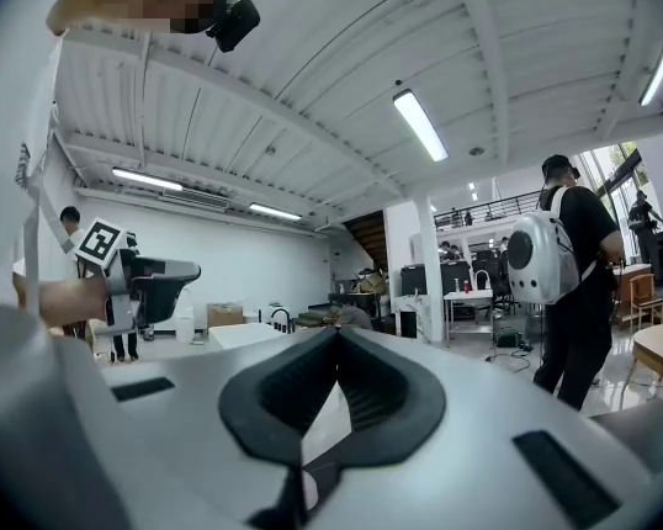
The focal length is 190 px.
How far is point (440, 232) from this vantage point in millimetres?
7096

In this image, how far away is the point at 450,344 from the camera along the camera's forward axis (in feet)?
8.119

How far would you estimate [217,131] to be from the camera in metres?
1.686

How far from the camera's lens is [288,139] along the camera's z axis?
77.77 inches

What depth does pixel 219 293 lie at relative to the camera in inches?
151.67

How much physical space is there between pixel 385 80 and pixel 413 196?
223.8 centimetres

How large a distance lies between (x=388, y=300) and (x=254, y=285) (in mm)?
3121

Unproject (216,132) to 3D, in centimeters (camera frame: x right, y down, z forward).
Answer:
(-142.4, -154.6, 170.3)

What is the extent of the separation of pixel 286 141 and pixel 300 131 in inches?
18.34

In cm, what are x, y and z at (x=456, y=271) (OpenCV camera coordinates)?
(209.9, 16.1, 277.2)

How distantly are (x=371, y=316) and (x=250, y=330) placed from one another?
2404mm

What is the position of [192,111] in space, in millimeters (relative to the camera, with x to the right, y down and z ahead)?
(-1533, -1581, 1326)

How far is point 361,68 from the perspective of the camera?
1.044 metres

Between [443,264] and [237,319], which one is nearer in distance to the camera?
[443,264]

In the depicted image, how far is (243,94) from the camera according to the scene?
114.0 cm

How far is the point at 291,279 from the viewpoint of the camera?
5022 millimetres

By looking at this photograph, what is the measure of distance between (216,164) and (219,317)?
8.689 feet

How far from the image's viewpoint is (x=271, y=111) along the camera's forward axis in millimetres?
1350

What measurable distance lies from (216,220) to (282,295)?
2.471 metres

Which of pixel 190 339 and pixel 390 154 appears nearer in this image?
pixel 390 154

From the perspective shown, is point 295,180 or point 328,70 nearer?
point 328,70

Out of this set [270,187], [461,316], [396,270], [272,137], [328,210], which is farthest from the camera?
[328,210]

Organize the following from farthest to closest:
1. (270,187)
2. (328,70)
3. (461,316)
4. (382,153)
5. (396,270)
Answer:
(396,270)
(270,187)
(461,316)
(382,153)
(328,70)
